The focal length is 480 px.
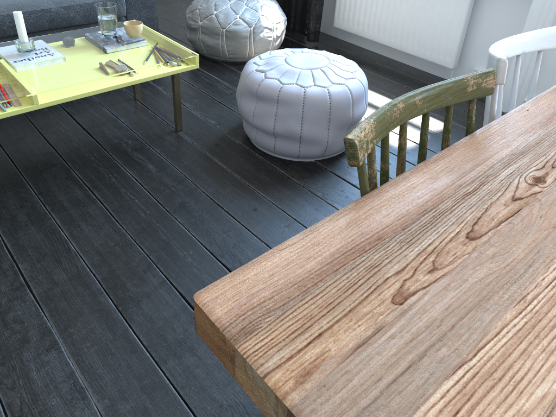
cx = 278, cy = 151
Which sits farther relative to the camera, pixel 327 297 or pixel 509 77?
pixel 509 77

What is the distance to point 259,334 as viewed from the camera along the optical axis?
0.54 m

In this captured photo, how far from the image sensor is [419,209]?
0.75 meters

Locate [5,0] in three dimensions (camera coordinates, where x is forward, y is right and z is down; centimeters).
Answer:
(269, -153, -85)

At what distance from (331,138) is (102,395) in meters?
1.29

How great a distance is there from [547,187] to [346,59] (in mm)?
1561

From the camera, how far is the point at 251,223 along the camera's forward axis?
70.3 inches

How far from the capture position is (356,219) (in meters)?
0.72

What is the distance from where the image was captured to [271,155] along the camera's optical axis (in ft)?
7.21

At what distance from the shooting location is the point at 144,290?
1494 mm

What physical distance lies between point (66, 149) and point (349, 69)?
1326mm

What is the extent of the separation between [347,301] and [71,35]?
12.3 m

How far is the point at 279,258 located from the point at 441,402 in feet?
0.83

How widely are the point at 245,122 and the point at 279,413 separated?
1810 mm

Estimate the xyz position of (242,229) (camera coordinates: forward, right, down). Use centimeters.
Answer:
(176, -13, 29)

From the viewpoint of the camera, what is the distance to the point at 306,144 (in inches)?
81.5

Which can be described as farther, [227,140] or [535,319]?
[227,140]

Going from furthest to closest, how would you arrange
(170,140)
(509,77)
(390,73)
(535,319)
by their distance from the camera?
(390,73)
(509,77)
(170,140)
(535,319)

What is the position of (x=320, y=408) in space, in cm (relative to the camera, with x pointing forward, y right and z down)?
(48, 4, 26)

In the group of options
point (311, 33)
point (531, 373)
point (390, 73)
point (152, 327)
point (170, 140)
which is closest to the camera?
point (531, 373)

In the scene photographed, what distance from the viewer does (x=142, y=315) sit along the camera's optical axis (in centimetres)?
142

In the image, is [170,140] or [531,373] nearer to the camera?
[531,373]

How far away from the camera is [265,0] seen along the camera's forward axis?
3.16 metres
